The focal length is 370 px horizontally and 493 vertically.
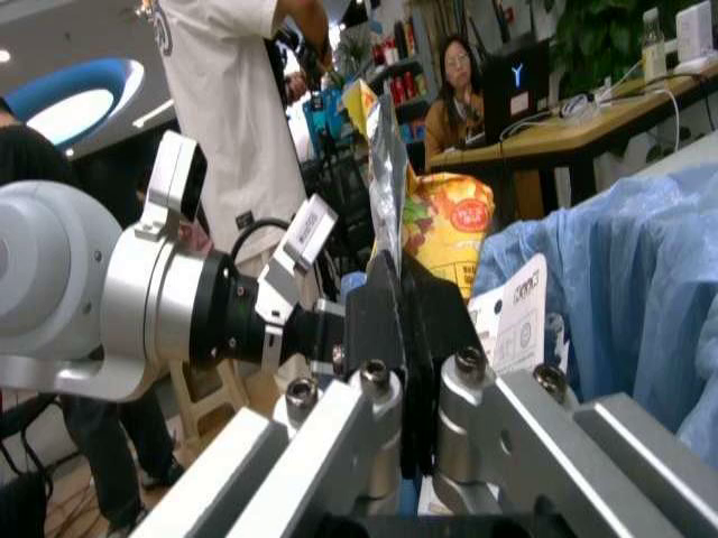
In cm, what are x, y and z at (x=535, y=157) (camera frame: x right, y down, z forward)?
(63.1, -29.9, 126.6)

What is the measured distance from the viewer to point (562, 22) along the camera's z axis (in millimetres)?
2295

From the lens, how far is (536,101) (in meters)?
1.578

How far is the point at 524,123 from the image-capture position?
1575mm

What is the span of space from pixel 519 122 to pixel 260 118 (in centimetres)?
114.7

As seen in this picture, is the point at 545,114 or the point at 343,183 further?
the point at 343,183

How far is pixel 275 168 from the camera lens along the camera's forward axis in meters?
1.016

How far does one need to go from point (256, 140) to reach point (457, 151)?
111.5 centimetres

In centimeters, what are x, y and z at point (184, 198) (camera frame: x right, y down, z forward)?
(-12.4, -3.9, 26.2)

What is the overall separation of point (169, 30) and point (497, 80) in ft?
3.999

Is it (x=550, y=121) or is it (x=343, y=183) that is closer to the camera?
(x=550, y=121)

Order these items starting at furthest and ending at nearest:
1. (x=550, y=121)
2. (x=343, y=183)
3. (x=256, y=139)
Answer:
(x=343, y=183) → (x=550, y=121) → (x=256, y=139)

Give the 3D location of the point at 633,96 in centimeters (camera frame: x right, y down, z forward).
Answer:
(96.4, -45.4, 124.7)

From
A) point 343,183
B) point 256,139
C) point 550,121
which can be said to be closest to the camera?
point 256,139

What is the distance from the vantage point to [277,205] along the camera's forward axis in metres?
1.027

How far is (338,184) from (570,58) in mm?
2104

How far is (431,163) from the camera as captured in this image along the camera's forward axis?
6.444ft

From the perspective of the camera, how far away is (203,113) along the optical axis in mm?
946

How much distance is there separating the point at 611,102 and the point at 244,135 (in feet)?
4.255

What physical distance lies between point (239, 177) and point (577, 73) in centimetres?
232.8

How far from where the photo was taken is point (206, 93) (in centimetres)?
93.7

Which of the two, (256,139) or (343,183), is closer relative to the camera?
(256,139)

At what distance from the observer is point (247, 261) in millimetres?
1022
